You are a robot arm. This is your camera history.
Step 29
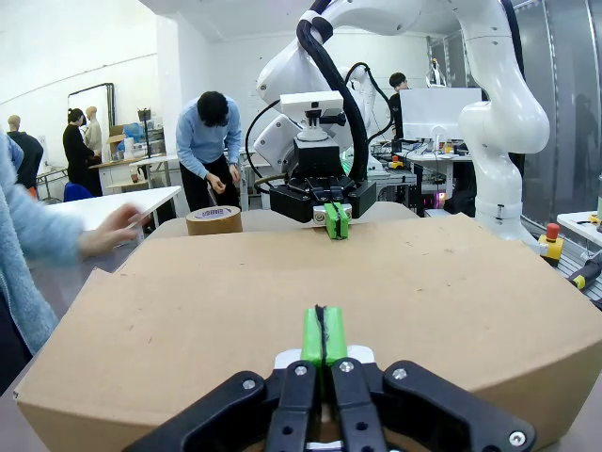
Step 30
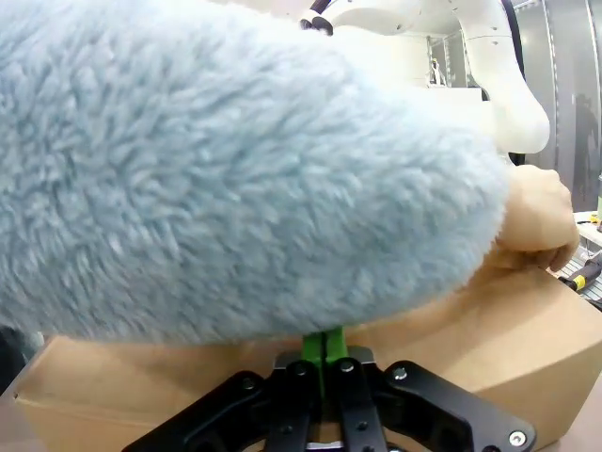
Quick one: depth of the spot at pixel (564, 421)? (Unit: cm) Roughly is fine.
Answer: About 15 centimeters.
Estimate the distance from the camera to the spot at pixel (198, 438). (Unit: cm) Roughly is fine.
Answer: About 7 centimeters.
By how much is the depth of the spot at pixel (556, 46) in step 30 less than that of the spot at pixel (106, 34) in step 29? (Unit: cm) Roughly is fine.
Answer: 215 centimeters.
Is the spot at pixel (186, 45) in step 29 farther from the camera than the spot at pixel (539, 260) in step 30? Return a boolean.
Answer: True
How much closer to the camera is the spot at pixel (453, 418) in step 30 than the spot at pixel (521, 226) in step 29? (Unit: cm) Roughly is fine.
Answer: 60 centimeters.
